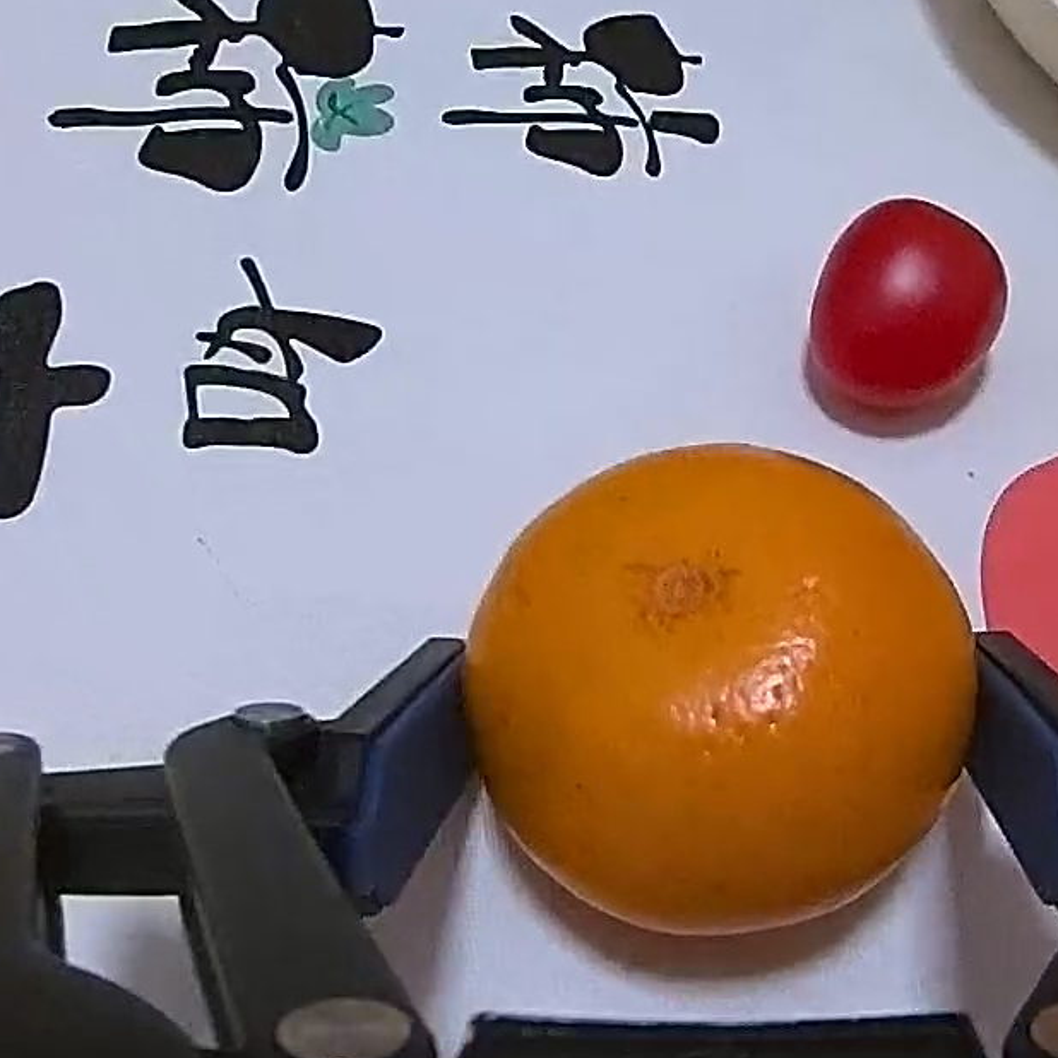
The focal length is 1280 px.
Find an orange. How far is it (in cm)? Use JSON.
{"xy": [716, 658], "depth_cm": 12.4}
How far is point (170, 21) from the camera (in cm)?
24.4
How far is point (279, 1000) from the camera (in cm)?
6.3
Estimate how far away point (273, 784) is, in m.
0.092
